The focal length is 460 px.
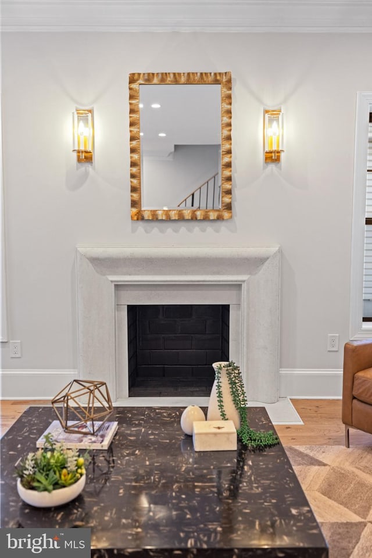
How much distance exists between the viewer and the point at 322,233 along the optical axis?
342 centimetres

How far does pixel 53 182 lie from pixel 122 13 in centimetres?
126

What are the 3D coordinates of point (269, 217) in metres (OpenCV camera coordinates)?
(0.62, -0.45, 3.41)

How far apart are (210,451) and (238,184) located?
7.02ft

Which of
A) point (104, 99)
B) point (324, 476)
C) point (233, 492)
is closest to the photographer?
point (233, 492)

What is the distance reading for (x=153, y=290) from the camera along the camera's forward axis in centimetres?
345

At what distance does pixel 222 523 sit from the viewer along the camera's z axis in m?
1.32

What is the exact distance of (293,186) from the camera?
11.1ft

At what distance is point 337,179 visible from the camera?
3393mm

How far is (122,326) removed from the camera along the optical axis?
3465mm

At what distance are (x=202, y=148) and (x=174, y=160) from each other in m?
0.22

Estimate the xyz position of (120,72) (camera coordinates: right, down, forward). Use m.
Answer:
(-0.47, -1.47, 3.30)

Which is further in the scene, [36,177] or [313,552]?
[36,177]

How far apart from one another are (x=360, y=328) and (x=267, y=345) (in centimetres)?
73

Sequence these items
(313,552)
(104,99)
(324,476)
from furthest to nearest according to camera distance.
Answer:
(104,99)
(324,476)
(313,552)

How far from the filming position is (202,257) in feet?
11.0

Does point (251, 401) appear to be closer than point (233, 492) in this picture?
No

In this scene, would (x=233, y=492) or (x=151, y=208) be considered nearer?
(x=233, y=492)

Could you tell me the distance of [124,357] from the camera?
3.49 m

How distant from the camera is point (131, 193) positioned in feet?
11.0

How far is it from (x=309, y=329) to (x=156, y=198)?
150 cm

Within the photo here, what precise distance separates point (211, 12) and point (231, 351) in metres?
2.42

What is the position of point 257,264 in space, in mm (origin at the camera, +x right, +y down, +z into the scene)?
(523, -108, 3381)
